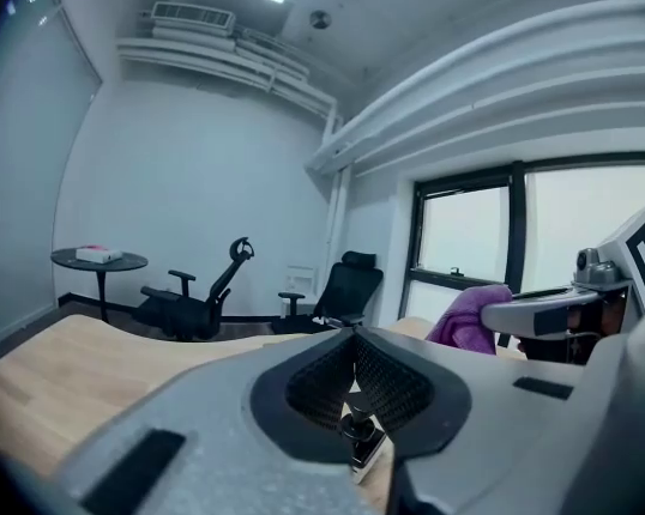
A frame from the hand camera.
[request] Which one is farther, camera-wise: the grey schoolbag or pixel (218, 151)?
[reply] Not visible.
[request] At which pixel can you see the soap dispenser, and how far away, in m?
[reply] No soap dispenser in view.
